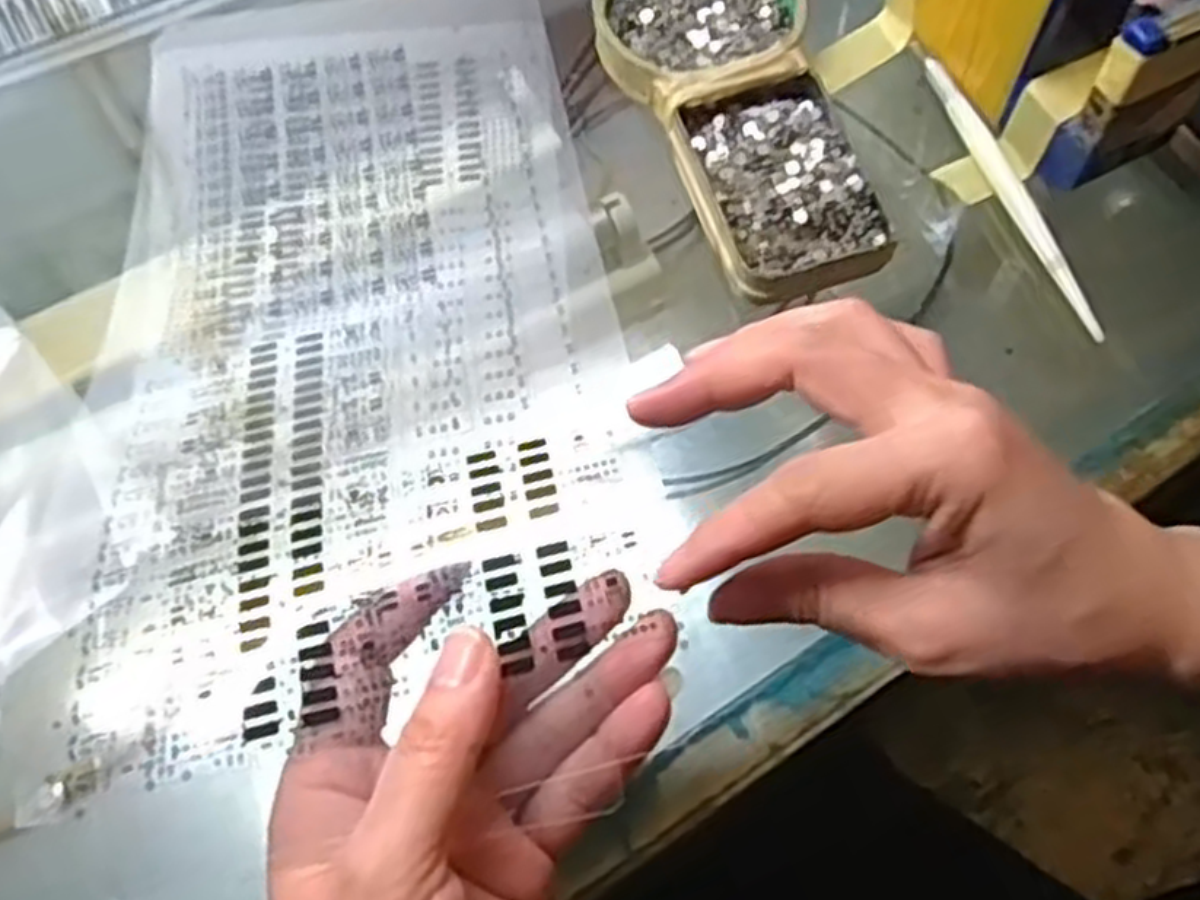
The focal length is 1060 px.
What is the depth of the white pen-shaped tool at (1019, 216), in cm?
39.9
